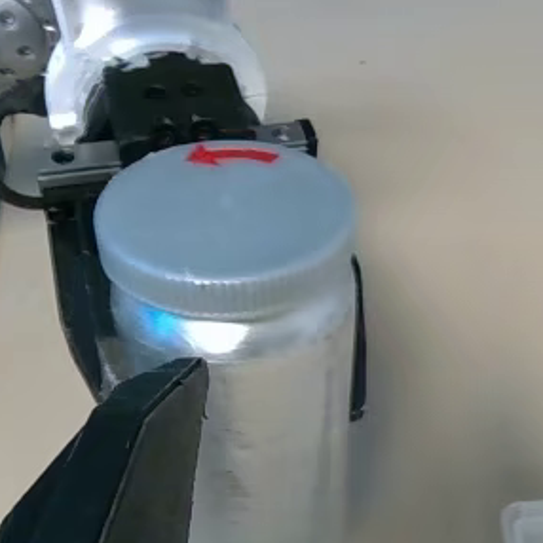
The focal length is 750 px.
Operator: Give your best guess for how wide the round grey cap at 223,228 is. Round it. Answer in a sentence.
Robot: To grasp the round grey cap at 223,228, the gripper must open about 2 in.
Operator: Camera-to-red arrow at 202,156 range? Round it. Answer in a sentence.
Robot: The z-distance from the camera to the red arrow at 202,156 is 6 in.
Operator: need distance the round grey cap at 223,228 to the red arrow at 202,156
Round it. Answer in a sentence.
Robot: The red arrow at 202,156 lies at a distance from the round grey cap at 223,228 of about 1 in.
